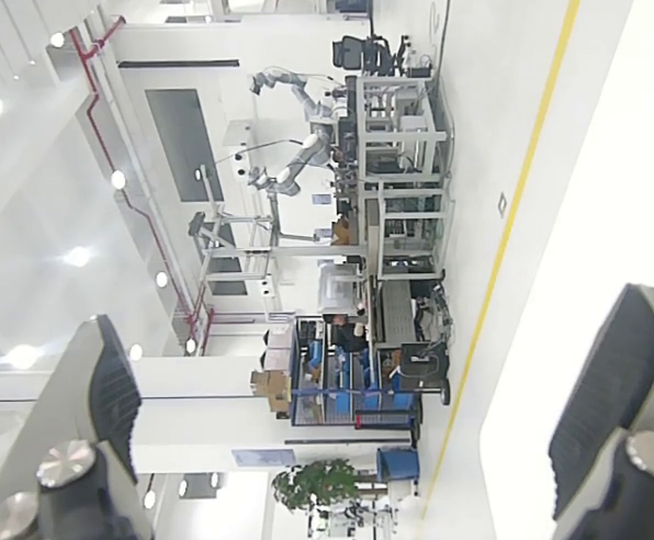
Which is nearer in depth, the spot at x=538, y=529 or the spot at x=144, y=104? -> Between the spot at x=538, y=529 and the spot at x=144, y=104, the one that comes first in depth is the spot at x=538, y=529.
Camera-to-spot at x=515, y=245 range? -> The range from the camera to the spot at x=515, y=245 is 8.9 feet.
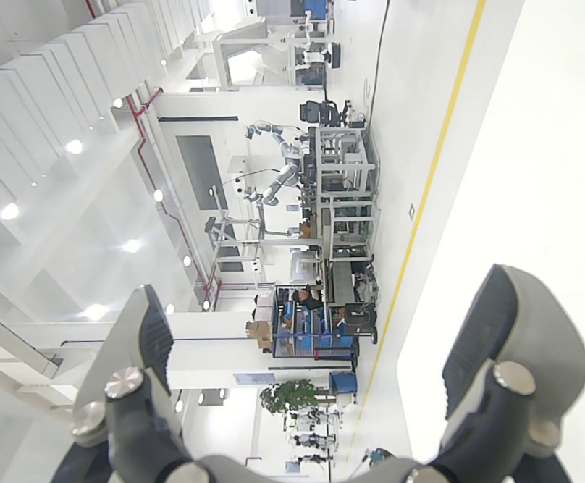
Which is nearer in depth, the spot at x=195, y=374 or the spot at x=560, y=274? -> Between the spot at x=195, y=374 and the spot at x=560, y=274, the one that comes first in depth is the spot at x=560, y=274.
Camera-to-spot at x=161, y=97 range? -> The range from the camera to the spot at x=161, y=97 is 21.7 feet.
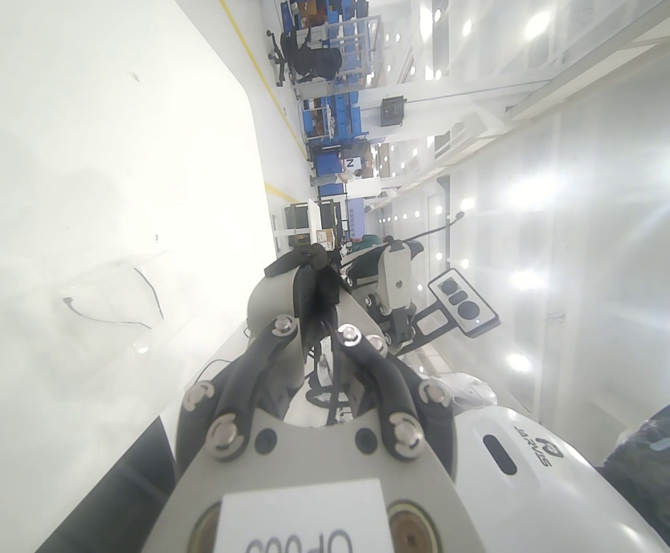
Which is nearer in depth, the spot at x=122, y=150 or the spot at x=571, y=76? -> Between the spot at x=122, y=150 and the spot at x=571, y=76, the one that comes first in depth is the spot at x=122, y=150.
Camera-to-spot at x=255, y=354 range? -> The range from the camera to the spot at x=255, y=354 is 0.3 feet.
